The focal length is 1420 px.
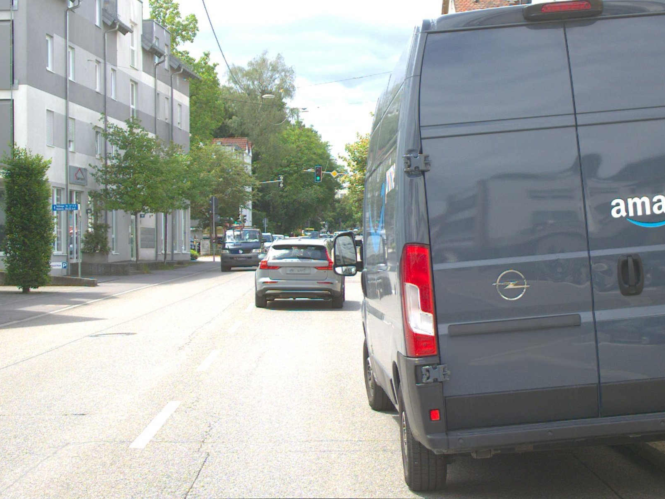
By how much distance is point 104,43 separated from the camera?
60.9m

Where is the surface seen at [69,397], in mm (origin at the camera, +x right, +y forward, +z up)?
(-2620, 14170, -1462)

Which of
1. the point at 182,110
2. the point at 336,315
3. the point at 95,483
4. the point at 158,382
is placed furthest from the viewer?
the point at 182,110

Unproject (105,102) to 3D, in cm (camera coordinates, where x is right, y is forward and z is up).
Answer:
(-974, 6096, 626)

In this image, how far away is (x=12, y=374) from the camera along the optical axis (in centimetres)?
1670

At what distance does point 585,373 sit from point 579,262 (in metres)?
0.57

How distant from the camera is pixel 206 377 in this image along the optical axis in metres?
16.0

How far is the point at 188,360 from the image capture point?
18161mm

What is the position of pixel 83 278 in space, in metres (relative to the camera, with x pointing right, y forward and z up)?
(-8.20, 46.78, -0.94)

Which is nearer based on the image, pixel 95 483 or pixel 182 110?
pixel 95 483

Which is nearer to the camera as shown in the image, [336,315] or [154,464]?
[154,464]

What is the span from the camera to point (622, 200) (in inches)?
294

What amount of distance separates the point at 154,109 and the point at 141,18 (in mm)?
5008

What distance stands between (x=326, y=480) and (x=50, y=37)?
151ft

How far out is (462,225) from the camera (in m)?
7.45

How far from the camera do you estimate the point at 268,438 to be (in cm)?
1102

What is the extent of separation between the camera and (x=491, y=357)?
24.5 ft

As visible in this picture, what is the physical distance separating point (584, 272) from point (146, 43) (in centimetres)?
6437

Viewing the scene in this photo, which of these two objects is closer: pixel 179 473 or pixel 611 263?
pixel 611 263

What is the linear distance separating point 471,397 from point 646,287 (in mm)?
1076

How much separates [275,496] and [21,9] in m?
45.6

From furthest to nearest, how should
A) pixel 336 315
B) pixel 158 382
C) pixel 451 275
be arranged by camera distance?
pixel 336 315
pixel 158 382
pixel 451 275

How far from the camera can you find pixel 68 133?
55333 mm
